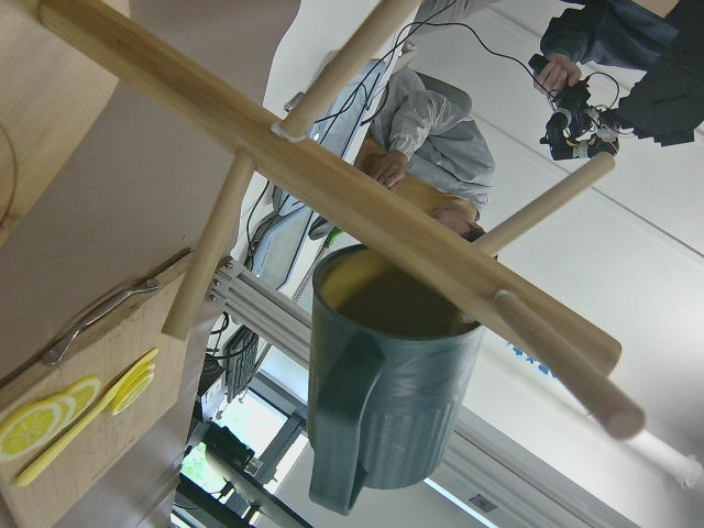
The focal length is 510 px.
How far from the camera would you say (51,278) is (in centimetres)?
35.7

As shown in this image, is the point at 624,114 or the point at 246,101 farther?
the point at 624,114

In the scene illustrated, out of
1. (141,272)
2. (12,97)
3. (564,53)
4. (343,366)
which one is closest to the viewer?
(343,366)

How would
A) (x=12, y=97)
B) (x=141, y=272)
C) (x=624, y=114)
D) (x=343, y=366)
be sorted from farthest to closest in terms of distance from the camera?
(x=624, y=114) → (x=141, y=272) → (x=12, y=97) → (x=343, y=366)

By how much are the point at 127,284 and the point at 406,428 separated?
0.331m

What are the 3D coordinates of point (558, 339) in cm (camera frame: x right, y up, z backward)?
(6.2, -2.2, -15.4)

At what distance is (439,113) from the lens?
164.8cm

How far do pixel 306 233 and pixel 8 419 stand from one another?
86.7 cm

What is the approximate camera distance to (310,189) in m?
0.211

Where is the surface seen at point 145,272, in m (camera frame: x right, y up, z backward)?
(-0.192, -0.005, -0.474)

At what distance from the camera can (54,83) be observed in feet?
0.839

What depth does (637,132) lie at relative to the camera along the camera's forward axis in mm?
892

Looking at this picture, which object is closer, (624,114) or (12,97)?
(12,97)

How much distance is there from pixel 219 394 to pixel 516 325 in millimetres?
1168

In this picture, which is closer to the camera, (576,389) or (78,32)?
(576,389)

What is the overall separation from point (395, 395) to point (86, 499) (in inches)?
27.53

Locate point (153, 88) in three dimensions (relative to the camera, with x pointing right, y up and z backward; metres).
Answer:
(-0.086, 0.077, -0.221)

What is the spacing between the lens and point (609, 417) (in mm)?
119

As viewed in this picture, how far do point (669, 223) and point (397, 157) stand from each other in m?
1.432

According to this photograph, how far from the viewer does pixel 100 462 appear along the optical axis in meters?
0.620

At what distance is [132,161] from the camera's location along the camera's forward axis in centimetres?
35.8

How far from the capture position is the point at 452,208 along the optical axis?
166.9 centimetres

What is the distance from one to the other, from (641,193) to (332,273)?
2416 millimetres
